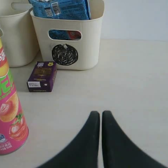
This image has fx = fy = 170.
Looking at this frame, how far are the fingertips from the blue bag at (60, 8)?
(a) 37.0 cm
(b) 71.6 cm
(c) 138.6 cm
a
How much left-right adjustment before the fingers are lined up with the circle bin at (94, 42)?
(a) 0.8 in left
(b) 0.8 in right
a
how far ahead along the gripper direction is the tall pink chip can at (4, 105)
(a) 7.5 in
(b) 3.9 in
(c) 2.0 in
b
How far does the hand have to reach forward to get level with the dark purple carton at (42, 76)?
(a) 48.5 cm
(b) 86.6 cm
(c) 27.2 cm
c
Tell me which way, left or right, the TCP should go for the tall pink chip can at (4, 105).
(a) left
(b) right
a
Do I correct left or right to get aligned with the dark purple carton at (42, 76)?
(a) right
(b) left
b
